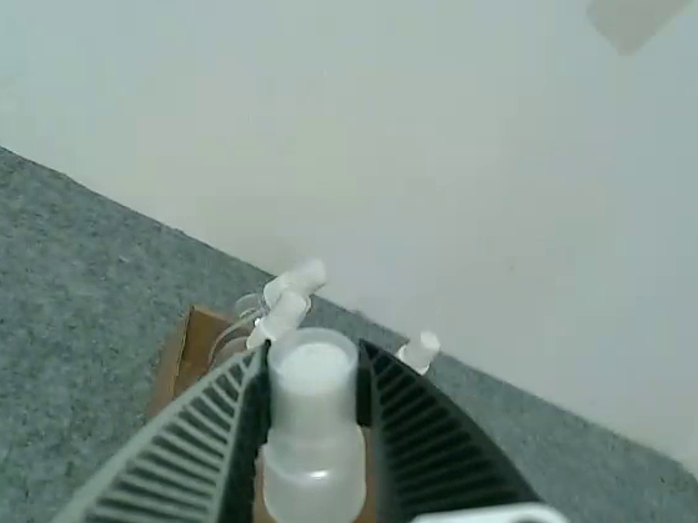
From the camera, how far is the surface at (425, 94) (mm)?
about 482 millimetres
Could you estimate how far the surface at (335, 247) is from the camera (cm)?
about 55.7 centimetres
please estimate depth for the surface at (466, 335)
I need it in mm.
about 613 millimetres
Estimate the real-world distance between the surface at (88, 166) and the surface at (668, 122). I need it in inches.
about 20.1 inches
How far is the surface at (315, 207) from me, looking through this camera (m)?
about 0.533 metres
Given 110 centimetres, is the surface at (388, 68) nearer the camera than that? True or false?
true
